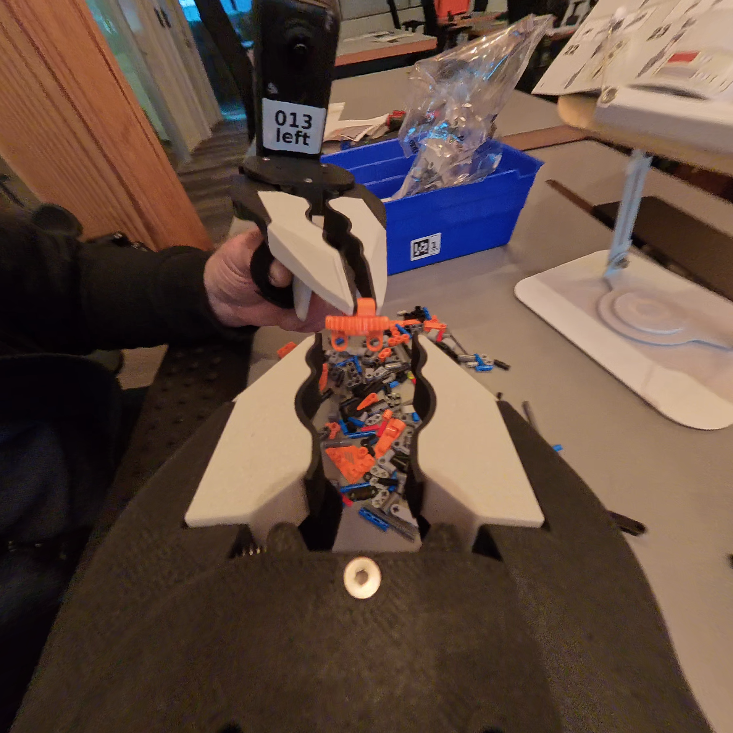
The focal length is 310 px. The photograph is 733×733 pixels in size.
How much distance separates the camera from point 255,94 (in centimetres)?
18.6

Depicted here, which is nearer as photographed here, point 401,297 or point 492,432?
point 492,432

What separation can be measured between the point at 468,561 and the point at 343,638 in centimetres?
2.3

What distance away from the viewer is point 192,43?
168.58 inches

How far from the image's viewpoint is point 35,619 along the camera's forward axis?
8.01 inches

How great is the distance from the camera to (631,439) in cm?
24.5

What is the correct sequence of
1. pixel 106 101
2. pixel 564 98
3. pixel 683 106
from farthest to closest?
pixel 106 101, pixel 564 98, pixel 683 106

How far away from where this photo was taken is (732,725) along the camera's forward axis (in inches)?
5.95

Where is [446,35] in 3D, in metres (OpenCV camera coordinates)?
(0.904, -3.740, 3.476)

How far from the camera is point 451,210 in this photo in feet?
1.22

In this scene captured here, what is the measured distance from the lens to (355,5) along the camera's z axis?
16.086ft

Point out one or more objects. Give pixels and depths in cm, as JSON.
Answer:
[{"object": "blue bin", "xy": [456, 210], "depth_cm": 37.3}, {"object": "booklet", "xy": [654, 59], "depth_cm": 21.7}]

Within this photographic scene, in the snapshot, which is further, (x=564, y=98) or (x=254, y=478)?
(x=564, y=98)

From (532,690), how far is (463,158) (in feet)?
1.18

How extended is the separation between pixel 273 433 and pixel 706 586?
0.904 feet

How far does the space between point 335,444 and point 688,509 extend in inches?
10.07

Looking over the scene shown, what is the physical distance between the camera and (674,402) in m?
0.26

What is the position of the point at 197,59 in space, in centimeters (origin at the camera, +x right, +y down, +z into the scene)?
(-240.8, -438.2, 439.3)
